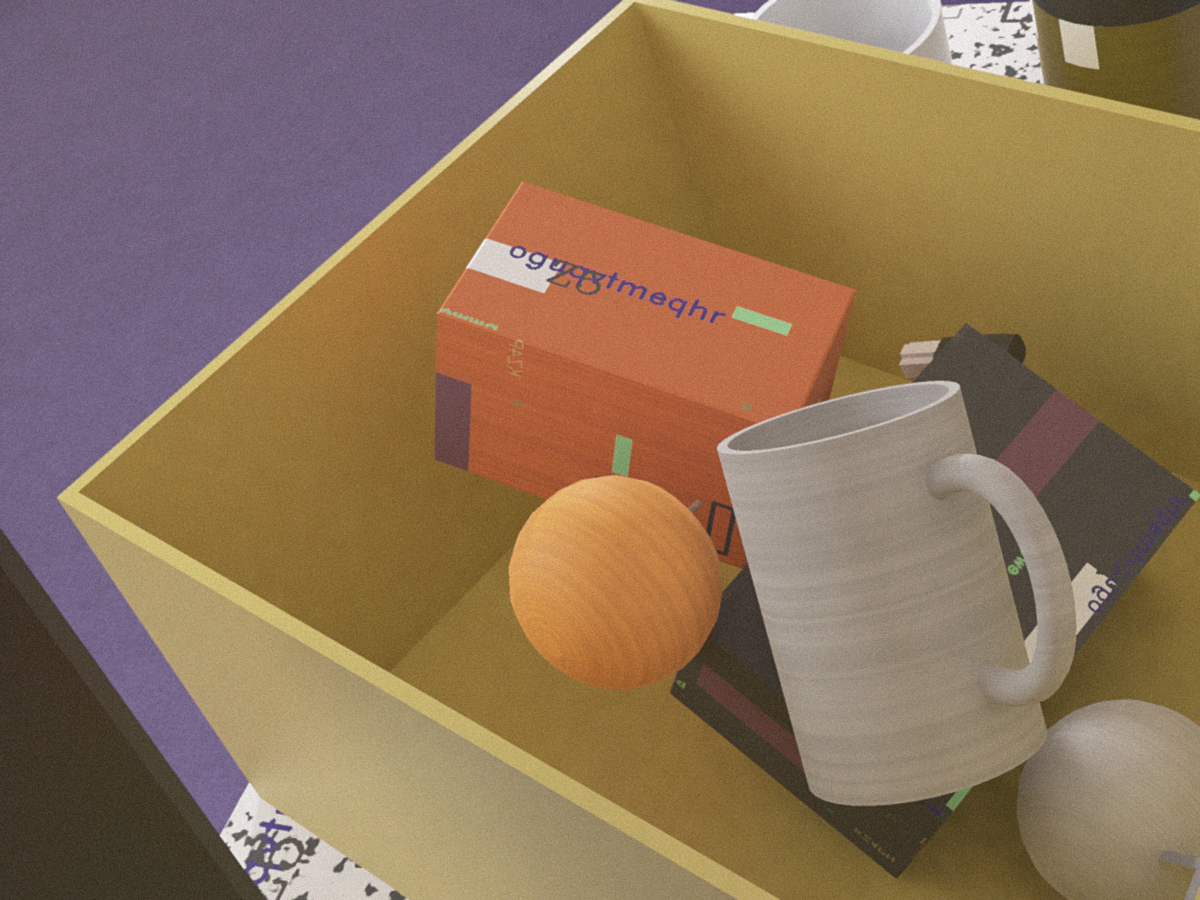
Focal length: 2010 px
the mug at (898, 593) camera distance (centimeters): 54
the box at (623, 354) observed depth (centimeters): 64
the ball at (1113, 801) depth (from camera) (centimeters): 59
